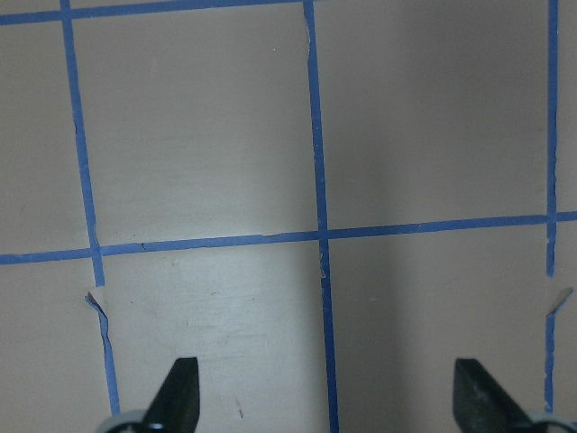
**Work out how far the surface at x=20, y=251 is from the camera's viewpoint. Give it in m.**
0.442

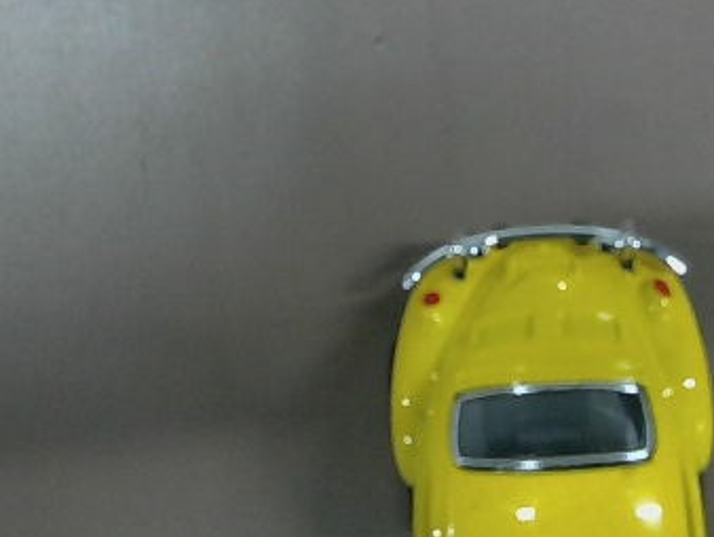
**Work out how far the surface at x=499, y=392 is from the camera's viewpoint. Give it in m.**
0.125

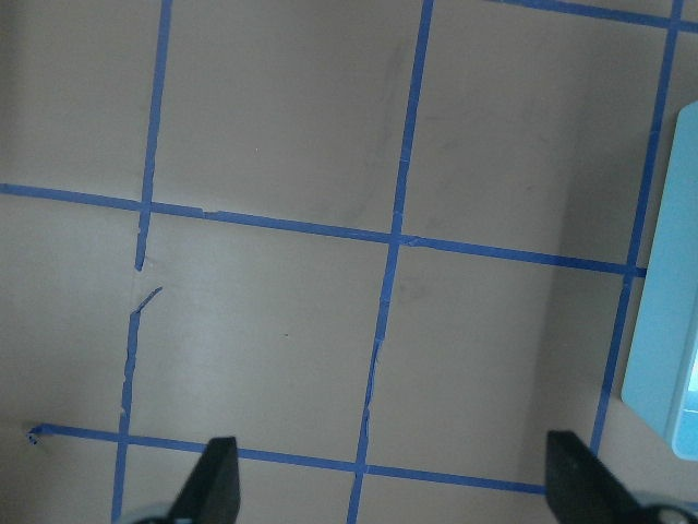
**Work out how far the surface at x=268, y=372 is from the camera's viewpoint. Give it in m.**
0.517

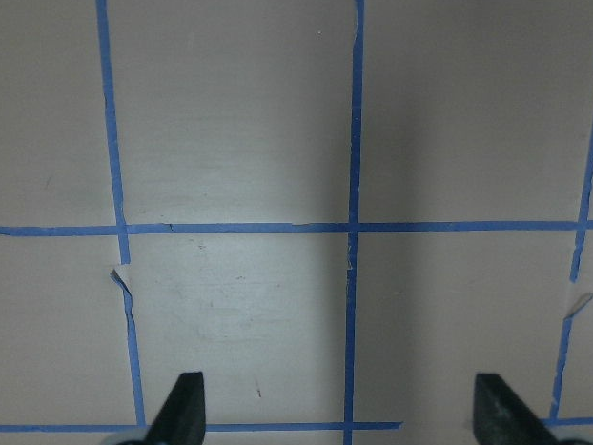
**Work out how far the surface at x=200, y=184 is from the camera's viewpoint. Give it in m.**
0.453

